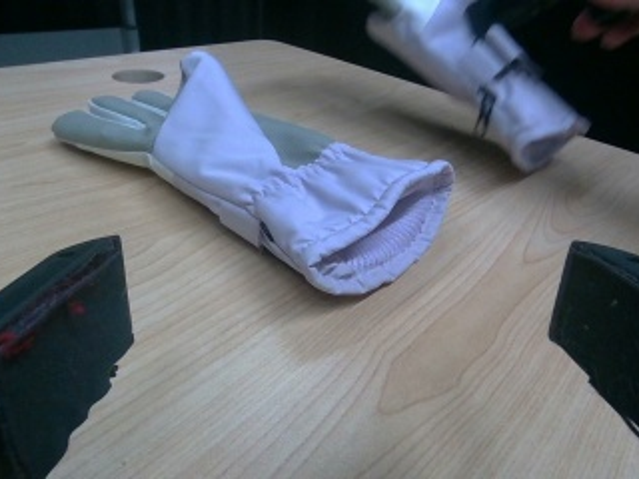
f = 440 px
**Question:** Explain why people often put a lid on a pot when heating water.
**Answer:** A lid traps heat and steam, so the water boils faster and uses less energy.

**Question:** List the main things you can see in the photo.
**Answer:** Two gloves, a wooden table, black gripper jaws, part of a hand

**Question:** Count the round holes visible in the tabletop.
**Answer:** One

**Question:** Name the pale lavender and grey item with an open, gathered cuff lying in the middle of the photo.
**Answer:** A glove

**Question:** If I'm looking through this camera, how far away is the held glove near x=484, y=84 in cm? Format: JSON
**Answer:** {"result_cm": 30.4}

